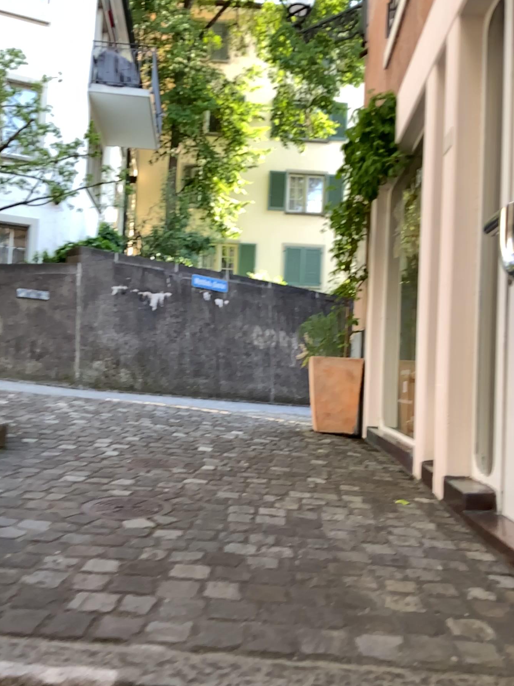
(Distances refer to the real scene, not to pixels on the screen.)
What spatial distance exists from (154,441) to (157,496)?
50.7 inches

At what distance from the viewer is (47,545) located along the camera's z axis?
166 cm

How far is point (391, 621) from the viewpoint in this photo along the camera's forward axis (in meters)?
1.30

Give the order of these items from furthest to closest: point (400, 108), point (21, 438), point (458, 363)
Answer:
1. point (400, 108)
2. point (21, 438)
3. point (458, 363)

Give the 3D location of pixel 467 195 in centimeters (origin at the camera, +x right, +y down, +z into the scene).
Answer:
(88, -62, 257)

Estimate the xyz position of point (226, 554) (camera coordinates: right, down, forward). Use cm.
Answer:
(-8, 57, 166)

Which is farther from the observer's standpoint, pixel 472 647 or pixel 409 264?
pixel 409 264

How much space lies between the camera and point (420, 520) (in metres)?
2.15

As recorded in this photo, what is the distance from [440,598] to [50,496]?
1.38m

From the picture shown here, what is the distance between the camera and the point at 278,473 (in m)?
2.83

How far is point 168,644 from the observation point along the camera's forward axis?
1.16m

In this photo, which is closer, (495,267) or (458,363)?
(495,267)

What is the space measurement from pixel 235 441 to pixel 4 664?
264cm

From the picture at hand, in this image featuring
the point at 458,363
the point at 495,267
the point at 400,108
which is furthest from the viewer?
the point at 400,108

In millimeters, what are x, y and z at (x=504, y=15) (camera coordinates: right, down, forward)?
(903, -1192, 2225)

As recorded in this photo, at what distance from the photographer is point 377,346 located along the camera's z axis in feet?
16.2

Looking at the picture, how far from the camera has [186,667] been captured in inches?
42.6

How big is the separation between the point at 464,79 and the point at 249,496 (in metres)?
1.92

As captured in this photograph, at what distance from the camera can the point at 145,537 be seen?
1774 mm

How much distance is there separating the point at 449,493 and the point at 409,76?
8.01 feet

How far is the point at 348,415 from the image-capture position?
196 inches

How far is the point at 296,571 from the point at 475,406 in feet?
4.01

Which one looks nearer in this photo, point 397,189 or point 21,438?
point 21,438
